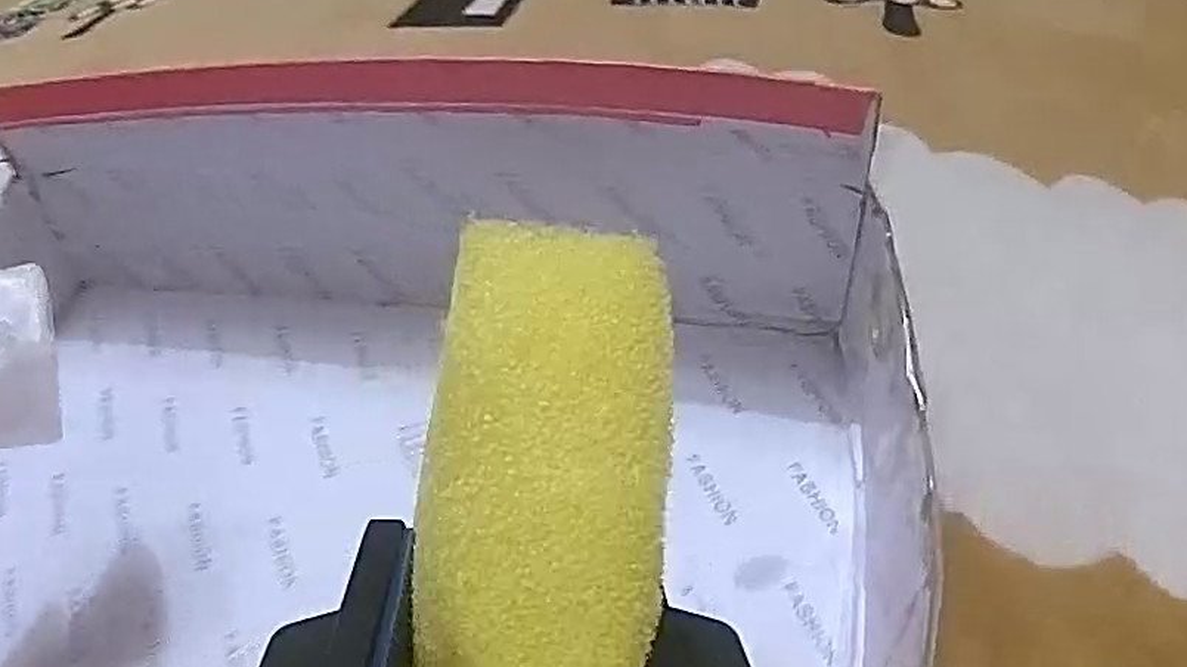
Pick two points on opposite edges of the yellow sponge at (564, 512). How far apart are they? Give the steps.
Actual size ~ 2.7 cm
Edge pixels: (415, 503), (664, 519)
Apparent size = sqrt((664 - 415)**2 + (519 - 503)**2) = 250 px
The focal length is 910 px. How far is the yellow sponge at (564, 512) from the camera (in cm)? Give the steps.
Distance from the camera = focal length * actual size / apparent size = 910 * 2.7 / 250 = 9.8 cm
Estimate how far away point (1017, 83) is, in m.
0.417
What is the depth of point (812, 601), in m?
0.197
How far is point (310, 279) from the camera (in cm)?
29.4
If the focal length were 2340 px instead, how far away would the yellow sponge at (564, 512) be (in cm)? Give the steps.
Distance from the camera = focal length * actual size / apparent size = 2340 * 2.7 / 250 = 25.3 cm
